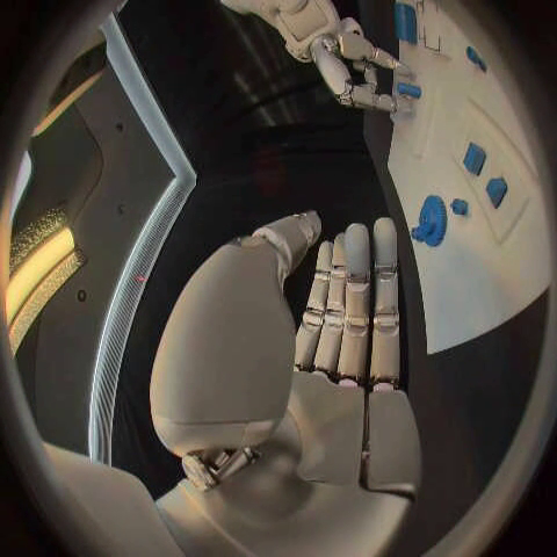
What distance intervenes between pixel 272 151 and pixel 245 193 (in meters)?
0.381

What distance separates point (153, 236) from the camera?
115.2cm

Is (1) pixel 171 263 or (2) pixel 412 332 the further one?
(1) pixel 171 263

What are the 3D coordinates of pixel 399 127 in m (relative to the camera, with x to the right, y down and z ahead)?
(0.243, -0.248, 0.208)

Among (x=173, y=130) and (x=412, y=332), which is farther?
(x=173, y=130)

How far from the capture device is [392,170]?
0.288 metres

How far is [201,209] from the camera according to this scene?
46.33 inches

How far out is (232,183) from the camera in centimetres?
114.8

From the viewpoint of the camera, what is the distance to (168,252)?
1.134 metres

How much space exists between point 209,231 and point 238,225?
0.832 ft

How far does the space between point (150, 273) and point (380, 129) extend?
169.4 cm

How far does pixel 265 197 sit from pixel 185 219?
0.783 meters

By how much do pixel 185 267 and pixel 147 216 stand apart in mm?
690

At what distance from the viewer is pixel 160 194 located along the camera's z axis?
119.5 centimetres

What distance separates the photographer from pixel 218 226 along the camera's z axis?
1.023m

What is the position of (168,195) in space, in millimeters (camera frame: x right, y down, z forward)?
(-1095, -653, 1238)

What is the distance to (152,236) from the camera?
114.4cm

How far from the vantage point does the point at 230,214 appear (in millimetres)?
1028

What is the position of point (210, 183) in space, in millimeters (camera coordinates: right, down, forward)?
(-647, -704, 1281)

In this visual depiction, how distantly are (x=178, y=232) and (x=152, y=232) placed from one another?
28.7cm

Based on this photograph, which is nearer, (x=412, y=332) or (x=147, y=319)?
(x=412, y=332)
